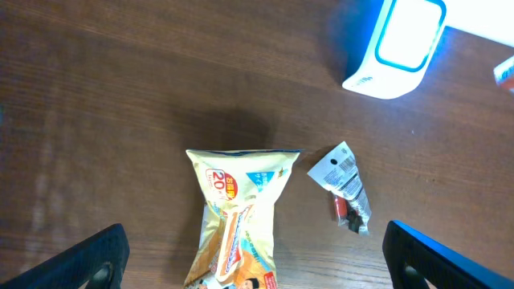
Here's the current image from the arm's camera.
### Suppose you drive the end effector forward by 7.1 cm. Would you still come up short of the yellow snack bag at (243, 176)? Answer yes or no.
Yes

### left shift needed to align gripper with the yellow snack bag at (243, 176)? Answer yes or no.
Yes

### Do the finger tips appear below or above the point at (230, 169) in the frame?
Below

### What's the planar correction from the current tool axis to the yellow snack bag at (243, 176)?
Left 1.5 cm and down 8.4 cm

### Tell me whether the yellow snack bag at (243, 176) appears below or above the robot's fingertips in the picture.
Above

